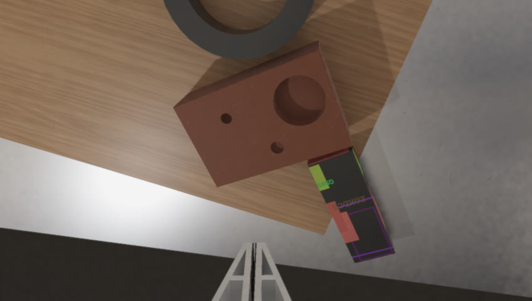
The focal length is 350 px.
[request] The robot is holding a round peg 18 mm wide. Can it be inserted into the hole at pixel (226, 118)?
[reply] No.
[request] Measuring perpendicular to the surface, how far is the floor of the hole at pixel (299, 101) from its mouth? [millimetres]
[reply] 12 mm.
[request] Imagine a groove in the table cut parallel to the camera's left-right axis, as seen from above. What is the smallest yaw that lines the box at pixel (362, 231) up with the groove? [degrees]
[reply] 64°.
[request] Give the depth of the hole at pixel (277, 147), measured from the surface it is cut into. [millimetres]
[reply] 4 mm.
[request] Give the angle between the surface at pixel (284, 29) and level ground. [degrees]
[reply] 0°.
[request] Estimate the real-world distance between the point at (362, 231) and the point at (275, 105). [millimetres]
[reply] 149 mm.
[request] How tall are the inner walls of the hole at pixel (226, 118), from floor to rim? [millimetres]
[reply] 6 mm.
